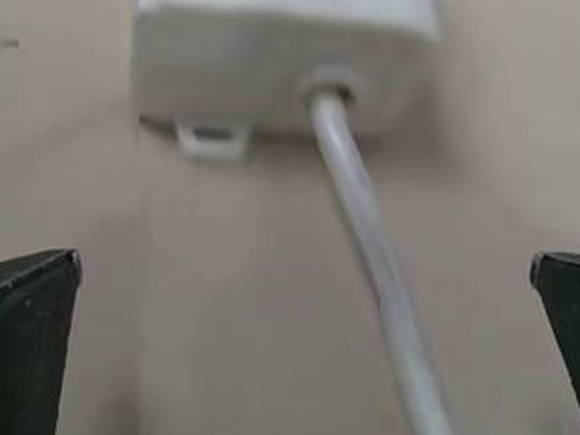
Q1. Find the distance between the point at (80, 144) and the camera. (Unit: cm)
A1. Looks like 15.6 cm.

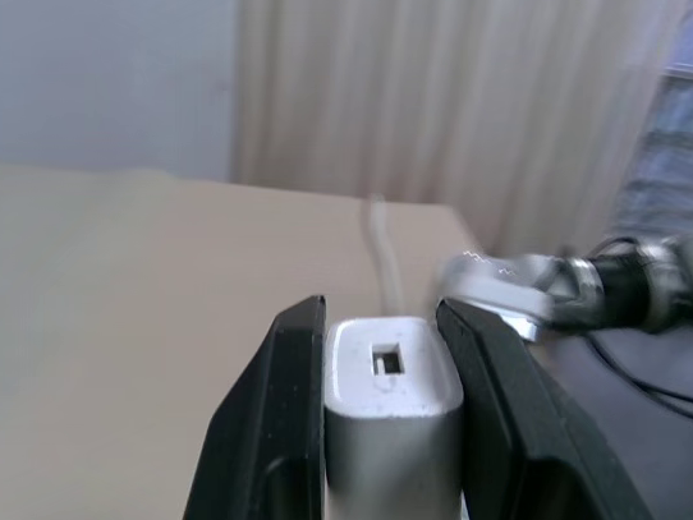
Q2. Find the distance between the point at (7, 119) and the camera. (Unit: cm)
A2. Looks like 89.0 cm.

